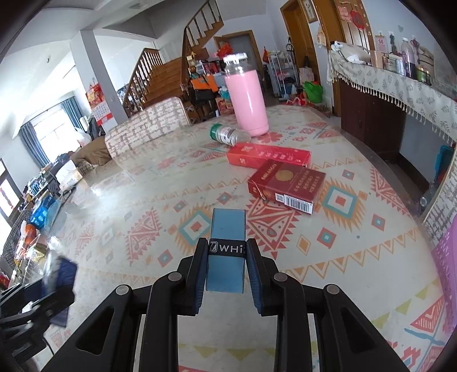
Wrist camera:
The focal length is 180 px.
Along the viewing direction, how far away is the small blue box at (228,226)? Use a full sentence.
The small blue box at (228,226) is at a depth of 12.4 cm.

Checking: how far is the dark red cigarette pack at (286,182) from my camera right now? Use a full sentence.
The camera is separated from the dark red cigarette pack at (286,182) by 19.8 cm.

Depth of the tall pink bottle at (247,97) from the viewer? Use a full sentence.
Along the camera's viewing axis, the tall pink bottle at (247,97) is 30.6 cm out.

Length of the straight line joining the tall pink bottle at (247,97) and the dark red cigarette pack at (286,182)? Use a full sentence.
The distance from the tall pink bottle at (247,97) to the dark red cigarette pack at (286,182) is 21.3 cm.

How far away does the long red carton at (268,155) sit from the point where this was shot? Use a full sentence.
The distance between the lens and the long red carton at (268,155) is 25.0 cm.

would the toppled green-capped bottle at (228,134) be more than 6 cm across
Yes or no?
No

